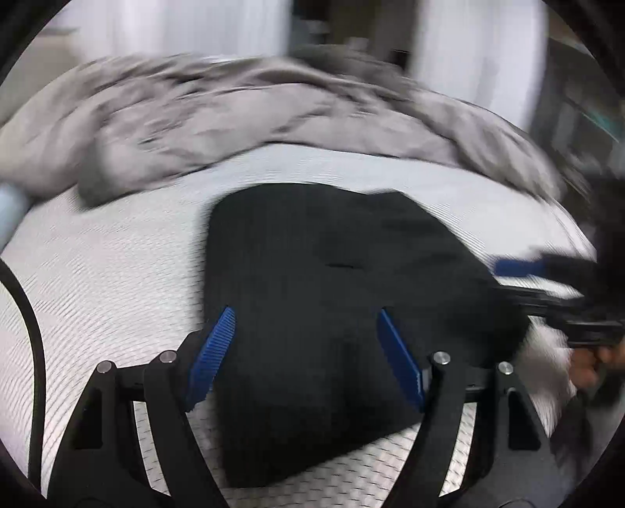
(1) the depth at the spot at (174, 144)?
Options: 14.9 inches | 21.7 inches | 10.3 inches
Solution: 14.9 inches
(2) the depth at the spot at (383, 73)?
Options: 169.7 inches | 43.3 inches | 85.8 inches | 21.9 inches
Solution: 21.9 inches
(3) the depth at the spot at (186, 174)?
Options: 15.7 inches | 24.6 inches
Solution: 15.7 inches
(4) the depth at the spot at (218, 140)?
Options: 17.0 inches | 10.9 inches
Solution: 17.0 inches
